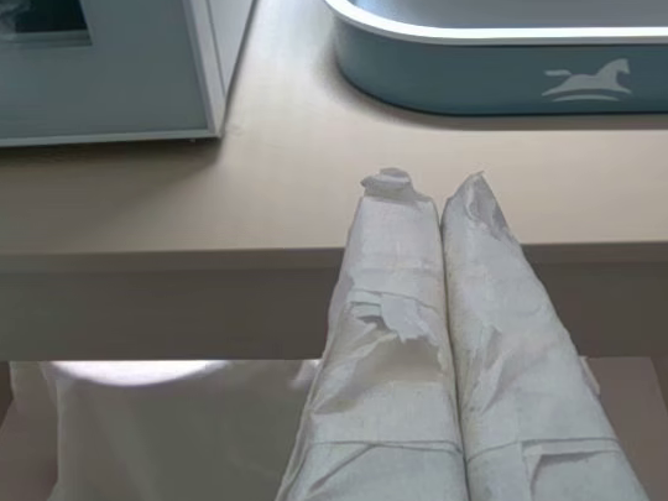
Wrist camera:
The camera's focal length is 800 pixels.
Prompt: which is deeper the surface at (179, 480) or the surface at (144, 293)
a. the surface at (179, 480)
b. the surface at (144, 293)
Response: a

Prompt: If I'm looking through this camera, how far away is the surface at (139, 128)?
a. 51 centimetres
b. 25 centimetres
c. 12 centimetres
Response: a

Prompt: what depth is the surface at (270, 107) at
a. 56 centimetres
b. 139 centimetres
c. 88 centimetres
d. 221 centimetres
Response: a

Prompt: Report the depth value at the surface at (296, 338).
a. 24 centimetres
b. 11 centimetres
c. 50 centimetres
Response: c

